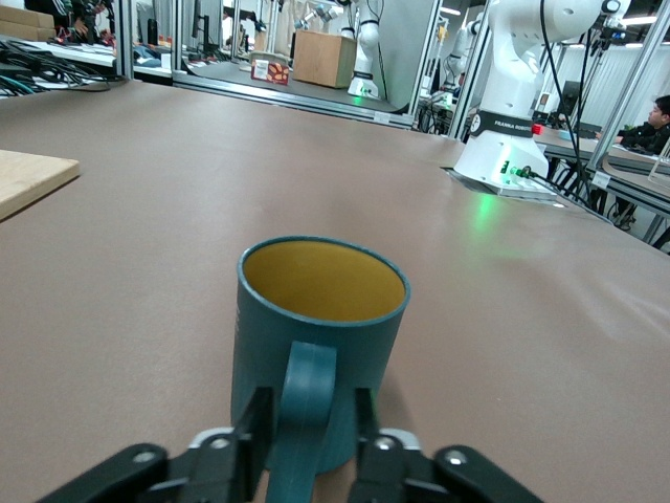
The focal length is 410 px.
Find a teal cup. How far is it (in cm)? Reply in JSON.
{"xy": [321, 301], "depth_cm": 22.0}
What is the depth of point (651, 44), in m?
1.471
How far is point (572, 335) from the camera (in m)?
0.363
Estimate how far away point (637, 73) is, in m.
1.519
